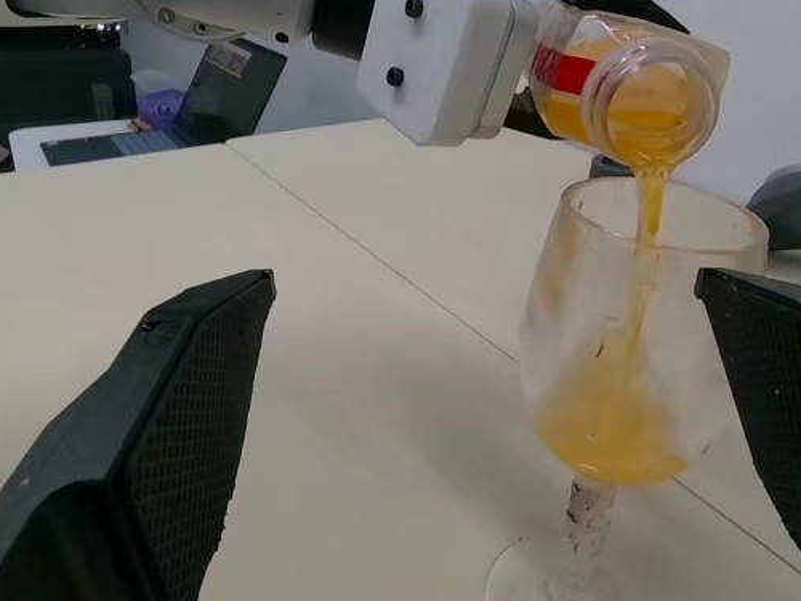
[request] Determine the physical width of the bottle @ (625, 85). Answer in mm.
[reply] 53 mm
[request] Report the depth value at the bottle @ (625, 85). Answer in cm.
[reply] 16.5 cm
